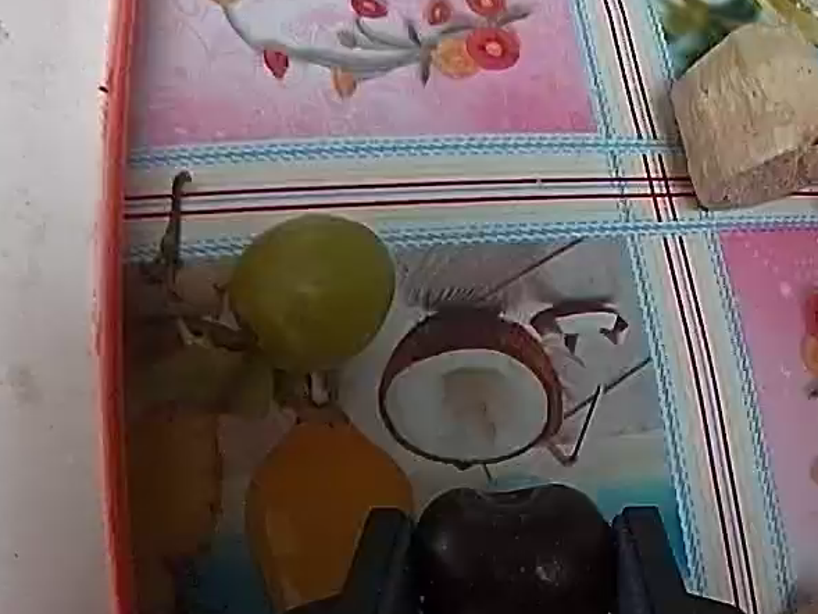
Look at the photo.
Operator: Width of the green grape at (315, 289) please. In mm, please. Number only.
Robot: 29
Operator: Pick the farther one: the green grape at (315, 289) or the dark plum at (511, 575).
Robot: green grape
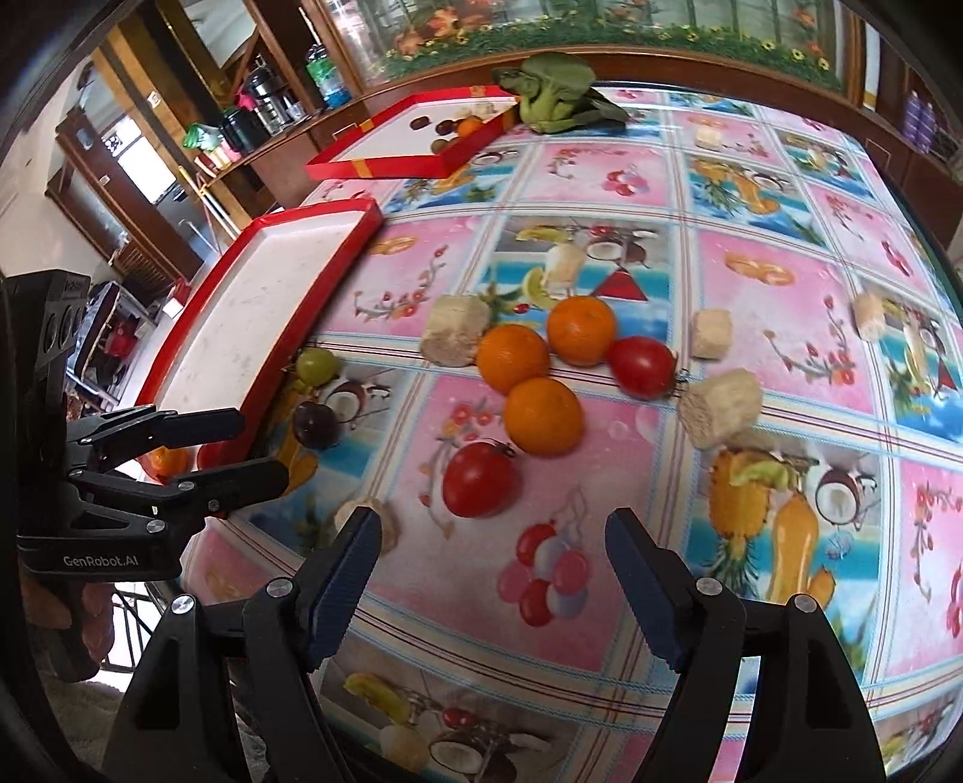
Operator: Width of the orange at (543, 416) please. In mm, please. Number only.
Robot: 35
